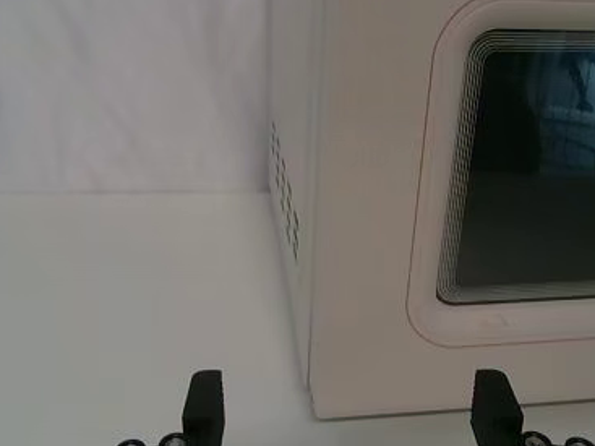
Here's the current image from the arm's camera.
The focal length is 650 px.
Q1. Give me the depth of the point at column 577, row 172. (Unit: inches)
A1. approximately 10.8 in

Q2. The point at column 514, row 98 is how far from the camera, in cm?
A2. approximately 25.1 cm

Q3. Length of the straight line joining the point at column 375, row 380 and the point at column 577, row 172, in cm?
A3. approximately 13.0 cm

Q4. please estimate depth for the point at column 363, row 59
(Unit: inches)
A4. approximately 9.1 in

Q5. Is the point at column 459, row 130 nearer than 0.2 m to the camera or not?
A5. no

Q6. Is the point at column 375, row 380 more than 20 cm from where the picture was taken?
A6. yes

